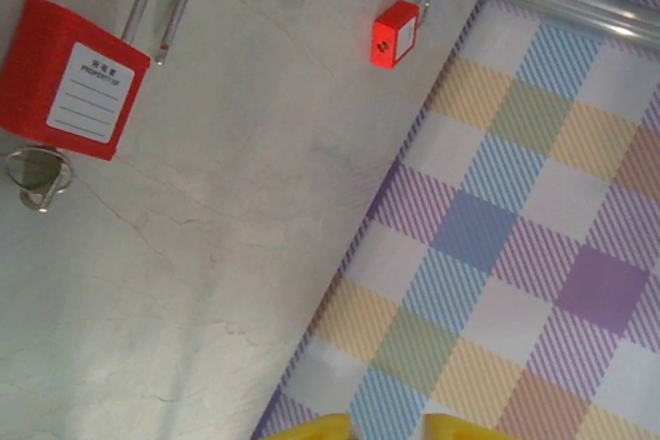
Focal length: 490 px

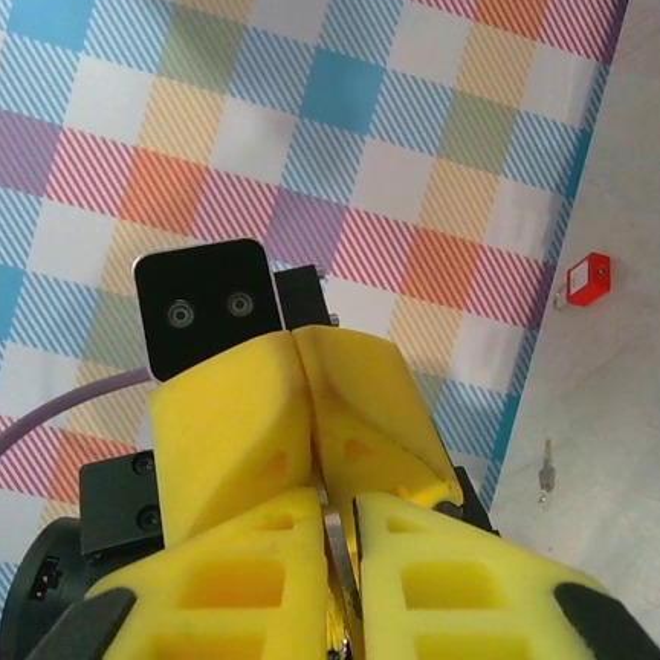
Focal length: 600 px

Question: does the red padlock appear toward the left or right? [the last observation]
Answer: right

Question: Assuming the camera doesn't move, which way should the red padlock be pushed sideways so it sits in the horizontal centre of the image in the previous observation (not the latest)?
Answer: right

